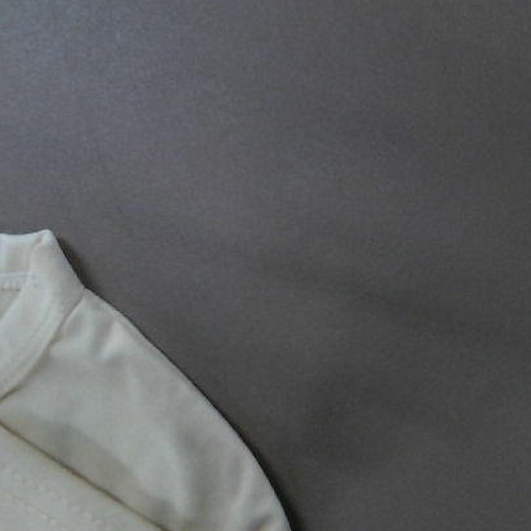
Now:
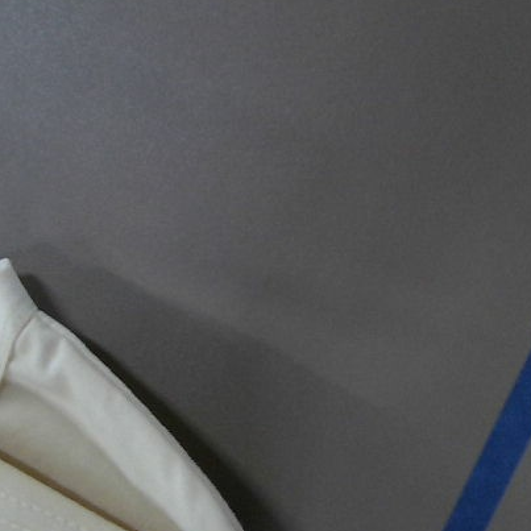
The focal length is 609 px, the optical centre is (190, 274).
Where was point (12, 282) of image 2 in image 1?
moved
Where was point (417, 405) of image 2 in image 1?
out of view
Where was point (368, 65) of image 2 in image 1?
out of view
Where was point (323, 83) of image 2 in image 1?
out of view
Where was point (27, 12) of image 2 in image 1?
out of view
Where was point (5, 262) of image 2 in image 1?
moved
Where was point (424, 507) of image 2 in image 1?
out of view
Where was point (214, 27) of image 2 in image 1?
out of view
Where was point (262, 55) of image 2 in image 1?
out of view
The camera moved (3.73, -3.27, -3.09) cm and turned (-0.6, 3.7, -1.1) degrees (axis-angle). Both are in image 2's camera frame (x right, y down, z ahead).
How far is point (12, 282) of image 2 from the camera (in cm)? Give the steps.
In image 1: it moved, so can't triangulate
Estimated depth ≈ 19.9 cm
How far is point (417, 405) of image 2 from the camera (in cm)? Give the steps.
In image 1: out of view, so can't triangulate
Estimated depth ≈ 17.8 cm
